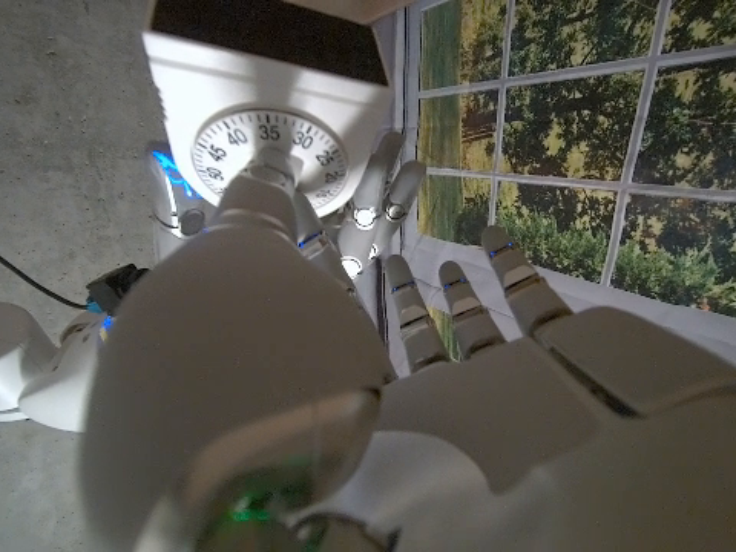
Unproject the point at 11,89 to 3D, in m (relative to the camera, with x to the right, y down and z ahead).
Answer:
(-0.605, -0.292, 0.651)

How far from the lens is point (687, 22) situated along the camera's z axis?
33.6cm

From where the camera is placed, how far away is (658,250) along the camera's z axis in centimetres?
39.6

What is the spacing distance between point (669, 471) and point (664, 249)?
47.6 cm

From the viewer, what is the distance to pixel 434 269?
0.730 metres

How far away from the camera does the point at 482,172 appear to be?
581 millimetres

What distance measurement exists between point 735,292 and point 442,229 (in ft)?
1.437

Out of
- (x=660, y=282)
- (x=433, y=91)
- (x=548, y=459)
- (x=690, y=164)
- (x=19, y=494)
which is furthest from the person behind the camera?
(x=19, y=494)

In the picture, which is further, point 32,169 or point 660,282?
point 32,169

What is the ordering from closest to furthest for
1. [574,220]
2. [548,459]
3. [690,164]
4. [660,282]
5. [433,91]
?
1. [548,459]
2. [690,164]
3. [660,282]
4. [574,220]
5. [433,91]

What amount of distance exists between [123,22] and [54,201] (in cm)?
33.5

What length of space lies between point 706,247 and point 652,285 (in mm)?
69

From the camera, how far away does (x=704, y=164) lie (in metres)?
0.345

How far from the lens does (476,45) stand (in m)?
0.544

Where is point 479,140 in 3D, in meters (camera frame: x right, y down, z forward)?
(0.190, -0.212, 0.573)

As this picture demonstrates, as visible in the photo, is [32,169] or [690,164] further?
[32,169]

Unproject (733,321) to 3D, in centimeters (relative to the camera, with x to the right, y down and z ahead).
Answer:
(41.5, 4.7, 35.3)

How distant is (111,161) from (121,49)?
193 millimetres

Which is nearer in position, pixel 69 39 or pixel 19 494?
pixel 69 39

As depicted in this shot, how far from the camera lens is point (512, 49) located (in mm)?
496

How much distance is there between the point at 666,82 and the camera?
35.9cm

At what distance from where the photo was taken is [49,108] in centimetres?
67.5

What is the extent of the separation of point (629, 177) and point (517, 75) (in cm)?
21.2
